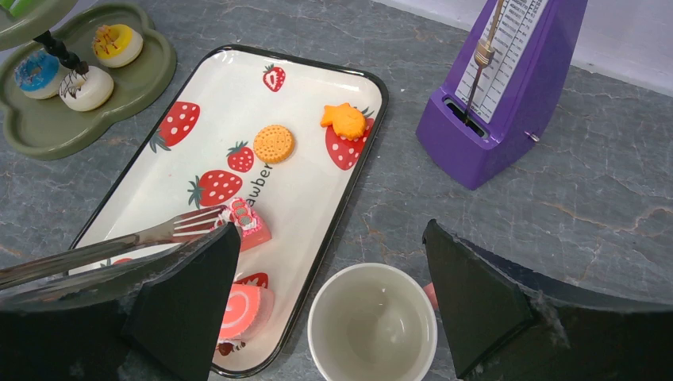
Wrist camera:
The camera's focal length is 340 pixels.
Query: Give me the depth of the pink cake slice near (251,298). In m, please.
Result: around 0.298 m
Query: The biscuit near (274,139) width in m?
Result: around 0.049 m
